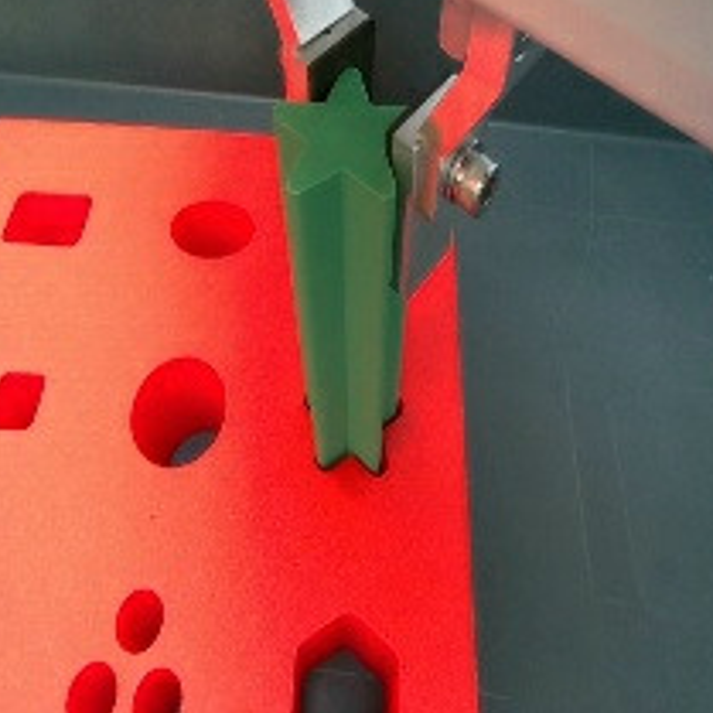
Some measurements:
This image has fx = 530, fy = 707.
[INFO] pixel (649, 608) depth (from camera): 9 inches
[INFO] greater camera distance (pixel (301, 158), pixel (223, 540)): pixel (223, 540)
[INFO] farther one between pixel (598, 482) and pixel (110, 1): pixel (110, 1)
